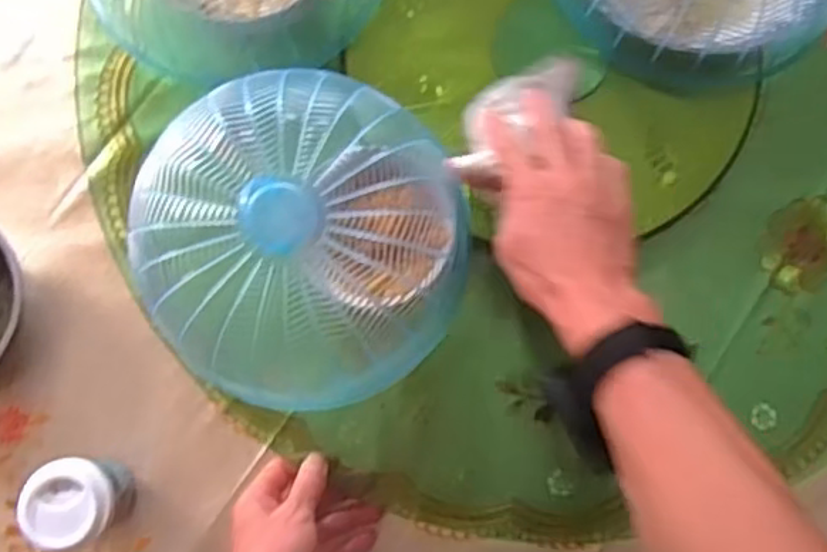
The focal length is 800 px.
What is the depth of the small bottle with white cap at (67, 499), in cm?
57.1
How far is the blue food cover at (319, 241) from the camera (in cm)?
57.2
